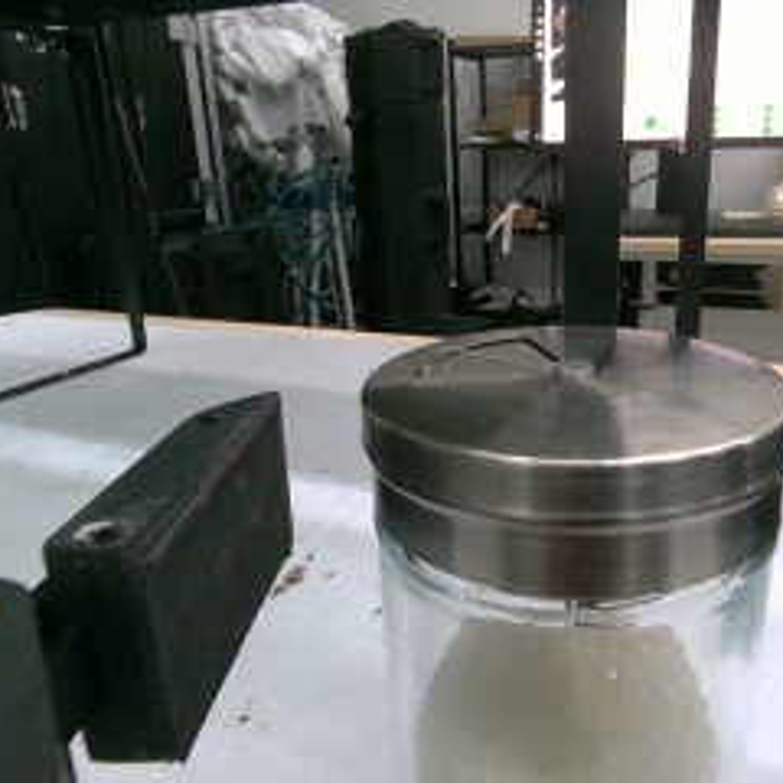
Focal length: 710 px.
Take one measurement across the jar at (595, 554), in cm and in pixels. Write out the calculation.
True size ~ 4.2 cm
Edges: (380, 554), (771, 554)
Apparent size = 771 - 380 = 391 px
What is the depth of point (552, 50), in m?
1.471
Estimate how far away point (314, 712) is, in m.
0.169
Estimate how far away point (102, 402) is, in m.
0.385
